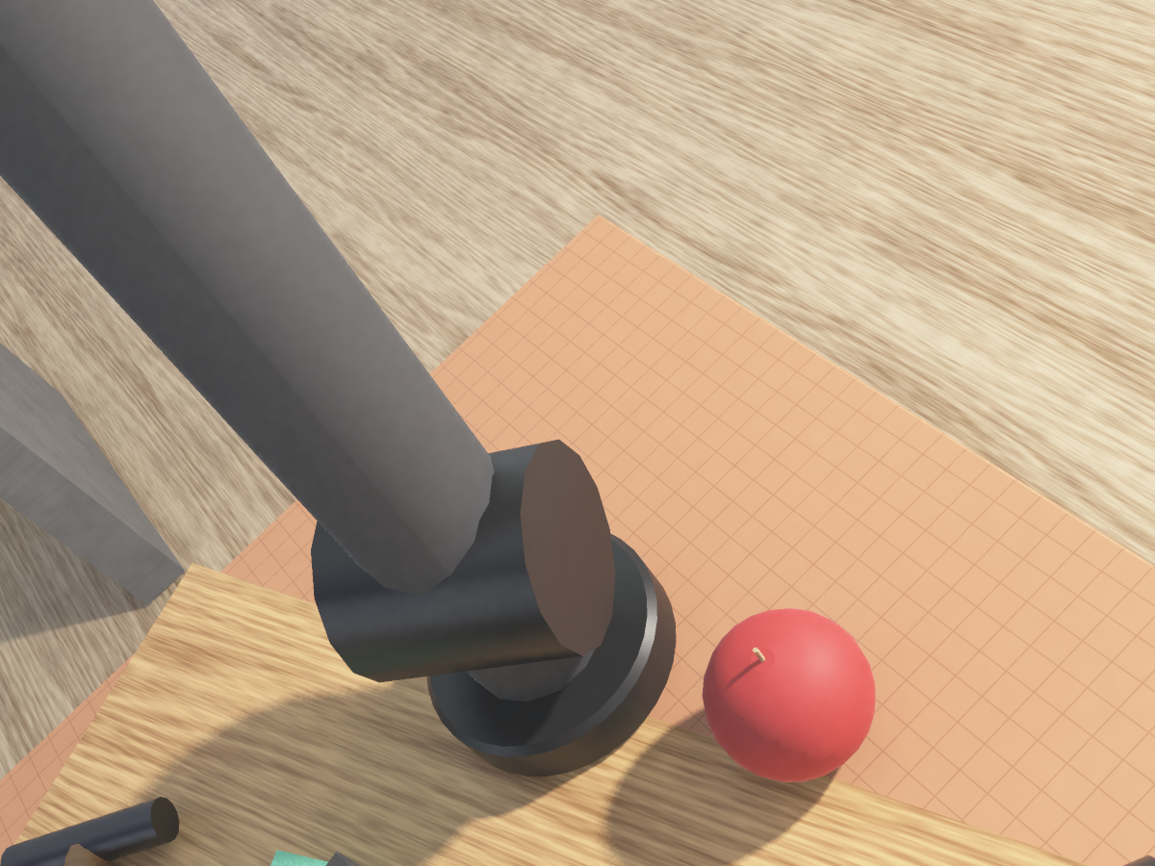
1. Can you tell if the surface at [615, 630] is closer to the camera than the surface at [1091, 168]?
yep
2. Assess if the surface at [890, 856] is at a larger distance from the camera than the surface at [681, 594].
nope
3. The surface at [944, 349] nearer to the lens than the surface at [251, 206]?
nope
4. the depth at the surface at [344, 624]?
68.8 centimetres
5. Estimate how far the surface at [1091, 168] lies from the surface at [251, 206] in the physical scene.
131.8 centimetres
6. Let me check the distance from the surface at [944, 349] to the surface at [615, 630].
92.4 centimetres
